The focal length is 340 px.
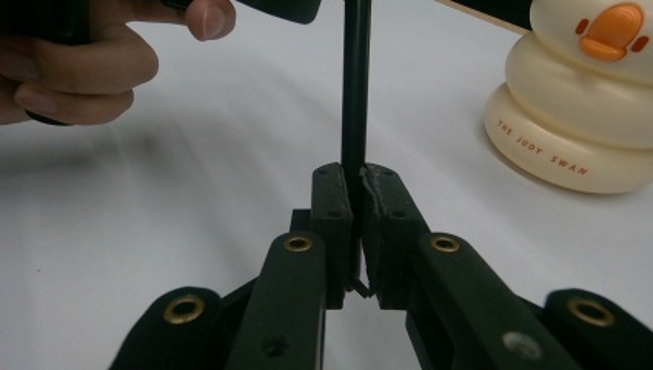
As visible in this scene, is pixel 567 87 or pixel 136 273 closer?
pixel 136 273

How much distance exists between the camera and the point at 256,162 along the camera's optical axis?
19.1 cm

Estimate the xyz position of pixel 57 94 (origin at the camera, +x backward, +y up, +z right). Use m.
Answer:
(-0.146, 0.040, -0.118)

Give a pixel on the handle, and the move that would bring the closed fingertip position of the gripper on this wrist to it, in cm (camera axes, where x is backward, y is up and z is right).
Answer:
(356, 93), offset (3.2, 2.9, -0.1)

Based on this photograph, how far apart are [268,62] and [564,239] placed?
242mm

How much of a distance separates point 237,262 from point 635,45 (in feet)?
0.61

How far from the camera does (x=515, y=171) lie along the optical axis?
20.3 cm

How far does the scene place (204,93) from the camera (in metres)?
0.24

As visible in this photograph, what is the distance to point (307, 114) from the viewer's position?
23.0cm

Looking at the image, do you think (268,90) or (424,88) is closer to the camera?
(268,90)

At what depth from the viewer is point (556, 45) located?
0.534ft

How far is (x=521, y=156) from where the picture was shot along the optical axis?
19.2 centimetres

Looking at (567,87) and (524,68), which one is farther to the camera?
(524,68)

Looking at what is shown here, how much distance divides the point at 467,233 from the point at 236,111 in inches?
6.34

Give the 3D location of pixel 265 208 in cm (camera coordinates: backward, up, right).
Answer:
(-16.7, -1.2, -3.0)

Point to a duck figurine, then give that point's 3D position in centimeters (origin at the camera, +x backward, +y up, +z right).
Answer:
(586, 100), at (-15.8, 4.0, 12.4)

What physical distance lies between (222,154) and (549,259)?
0.18 meters

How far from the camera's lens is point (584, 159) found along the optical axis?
172 mm

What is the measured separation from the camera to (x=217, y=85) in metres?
0.25
